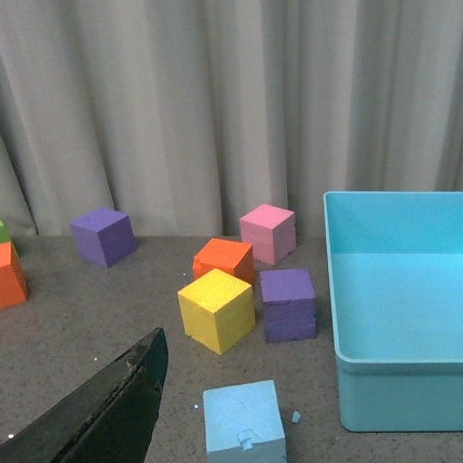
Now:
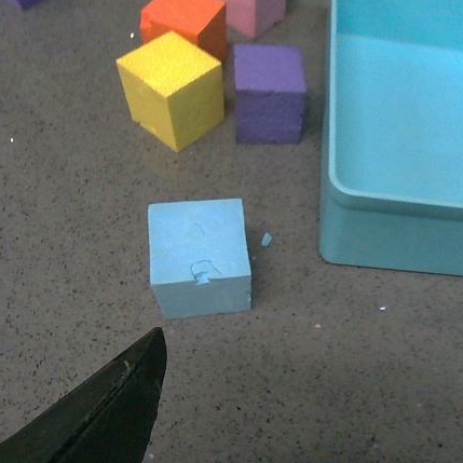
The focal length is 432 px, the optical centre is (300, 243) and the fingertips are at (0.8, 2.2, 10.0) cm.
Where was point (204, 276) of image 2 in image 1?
[248, 442]
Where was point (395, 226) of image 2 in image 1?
[394, 386]
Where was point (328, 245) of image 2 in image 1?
[347, 414]
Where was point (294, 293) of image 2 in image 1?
[323, 460]
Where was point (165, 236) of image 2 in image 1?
[217, 413]
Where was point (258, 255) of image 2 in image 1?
[290, 430]
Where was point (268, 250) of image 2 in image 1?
[298, 426]
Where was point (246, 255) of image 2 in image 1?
[280, 422]
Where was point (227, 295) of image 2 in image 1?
[267, 461]
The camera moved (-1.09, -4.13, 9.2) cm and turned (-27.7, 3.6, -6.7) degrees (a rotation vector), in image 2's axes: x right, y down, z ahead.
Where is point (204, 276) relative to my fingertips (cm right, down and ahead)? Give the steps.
Match in image 1: (248, 442)
Lens distortion: small
With the camera's turn undone = (248, 442) rotated by (27.7, -3.6, 6.7) degrees = (216, 214)
Disparity in y = 214 - 276 = -62 px
Pixels from centre = 214 - 243 = -29 px
Depth = (focal length * move down - pixels from centre * move ahead) / disparity = (432 * (-4.13) - (-29) * 9.2) / (-62) = (-1784.16 - (-266.8)) / (-62) = -1517.36 / (-62) = 24.5 cm
Right of the camera = (x - centre x) * depth / focal length = (204 - 300) * 24.5 / 432 = -5.4 cm
Down from the camera = (y - centre y) * depth / focal length = (276 - 243) * 24.5 / 432 = 1.9 cm
Offset = (right, down, depth) - fingertips = (-5.4, 1.9, 24.5) - (0.8, 2.2, 10.0) = (-6.2, -0.3, 14.5) cm
Would closing now pinch that exact spot? no
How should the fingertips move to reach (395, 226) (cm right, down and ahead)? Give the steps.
Match in image 1: (394, 386)
Lens distortion: small
With the camera's turn undone = (394, 386) rotated by (27.7, -3.6, 6.7) degrees = (358, 180)
Disparity in y = 180 - 226 = -46 px
Pixels from centre = 180 - 243 = -63 px
Depth = (focal length * move down - pixels from centre * move ahead) / disparity = (432 * (-4.13) - (-63) * 9.2) / (-46) = (-1784.16 - (-579.6)) / (-46) = -1204.56 / (-46) = 26.2 cm
Right of the camera = (x - centre x) * depth / focal length = (395 - 300) * 26.2 / 432 = 5.8 cm
Down from the camera = (y - centre y) * depth / focal length = (226 - 243) * 26.2 / 432 = -1.0 cm
Offset = (right, down, depth) - fingertips = (5.8, -1.0, 26.2) - (0.8, 2.2, 10.0) = (5.0, -3.2, 16.2) cm
Would closing now pinch that exact spot? no
